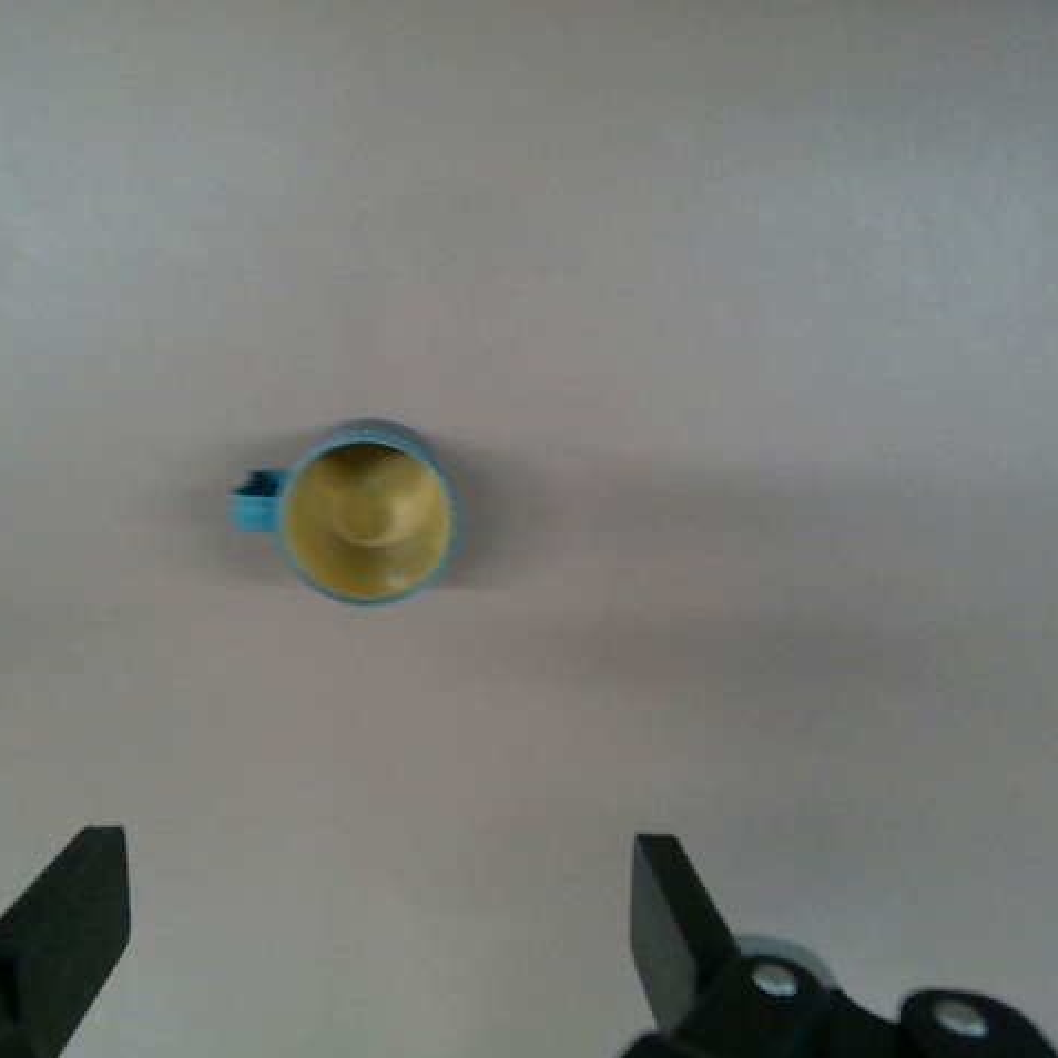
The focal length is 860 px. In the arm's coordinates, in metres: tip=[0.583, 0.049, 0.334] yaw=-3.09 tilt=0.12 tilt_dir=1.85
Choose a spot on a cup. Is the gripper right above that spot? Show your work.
Cup: pixel (367, 520)
Where the gripper would land: (403, 506)
Error right in the picture ≈ -0.020 m
Error up in the picture ≈ -0.008 m
Picture right, in the arm's axes = (cos(yaw), sin(yaw)) = (cos(-3.09), sin(-3.09)) = (-0.999, -0.052)
Picture up, in the arm's axes = (-sin(yaw), cos(yaw)) = (0.052, -0.999)
Move = error right × picture right + error up × picture up = -0.020 × (-0.999, -0.052) + (-0.008) × (0.052, -0.999) = (0.020, 0.009) m
Goal = tip + move = (0.583, 0.049) + (0.020, 0.009) = (0.603, 0.058) m
Length of the move = √(0.020² + 0.009²) = 0.022 m
Lined up (within 0.02 m)? 0.022 ≥ 0.02, so no
